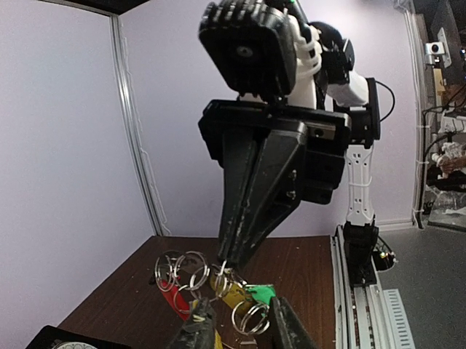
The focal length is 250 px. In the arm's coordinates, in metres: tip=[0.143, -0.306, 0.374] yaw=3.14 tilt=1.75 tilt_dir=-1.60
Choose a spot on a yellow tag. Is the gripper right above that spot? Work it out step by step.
Yellow tag: at (229, 294)
Where the gripper would land: below the image
Error right in the image ≈ -0.011 m
Error up in the image ≈ 0.031 m
Image right, in the arm's axes = (cos(yaw), sin(yaw)) = (cos(3.14), sin(3.14)) = (-1.000, 0.002)
Image up, in the arm's axes = (-sin(yaw), cos(yaw)) = (-0.002, -1.000)
Move = error right · image right + error up · image up = -0.011 · (-1.000, 0.002) + 0.031 · (-0.002, -1.000) = (0.011, -0.031) m
Goal = tip + move = (0.143, -0.306) + (0.011, -0.031) = (0.154, -0.337) m
Distance to move = √(0.011² + (-0.031)²) = 0.033 m
Lined up (within 0.02 m)? 0.033 ≥ 0.02, so no
